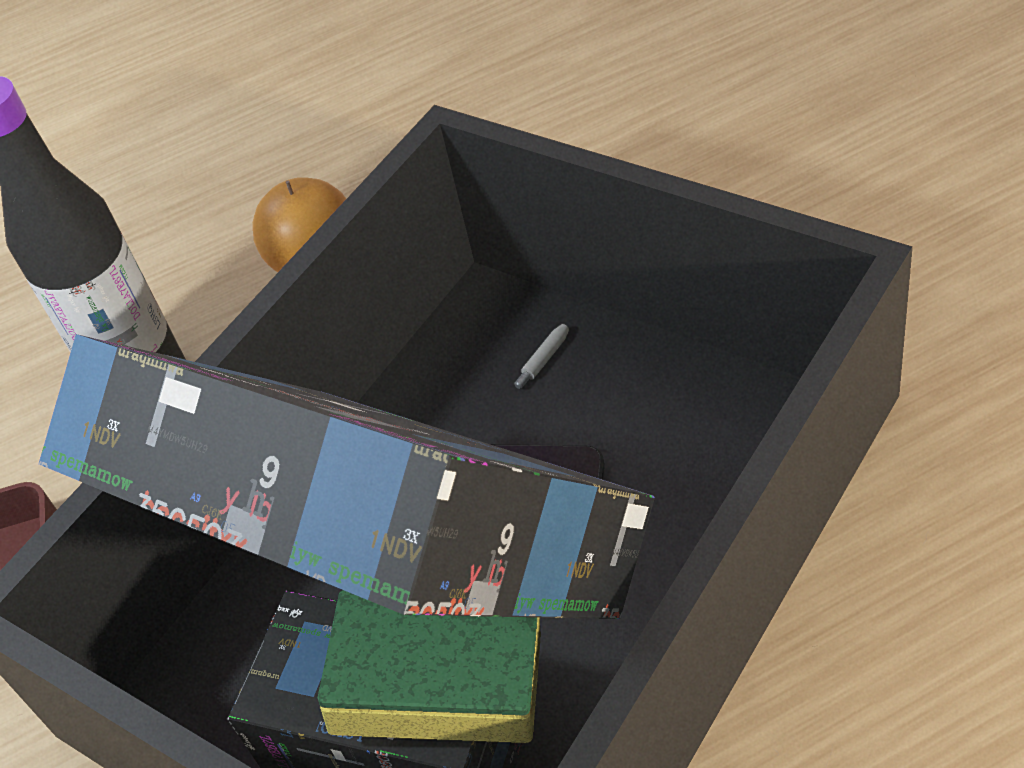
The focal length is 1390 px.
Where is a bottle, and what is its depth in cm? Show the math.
Position in the image: (71, 244)
Edges: (14, 258), (109, 209)
Span in pixels = sqrt((109 - 14)^2 + (258 - 209)^2) = 107 px
Real span ≈ 5.9 cm
Distance from the camera = focal length * real span / span in pixels = 1390 * 5.9 / 107 = 76.6 cm
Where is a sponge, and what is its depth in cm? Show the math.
Position in the image: (429, 674)
Edges: (325, 661), (536, 678)
Span in pixels = sqrt((536 - 325)^2 + (678 - 661)^2) = 212 px
Real span ≈ 9.2 cm
Distance from the camera = focal length * real span / span in pixels = 1390 * 9.2 / 212 = 60.3 cm
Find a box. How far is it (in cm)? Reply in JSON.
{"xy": [346, 489], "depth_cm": 50.6}
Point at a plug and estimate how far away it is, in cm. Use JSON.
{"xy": [542, 355], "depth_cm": 84.2}
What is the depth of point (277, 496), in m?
0.522
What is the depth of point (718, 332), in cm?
82.4
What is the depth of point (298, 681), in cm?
64.6
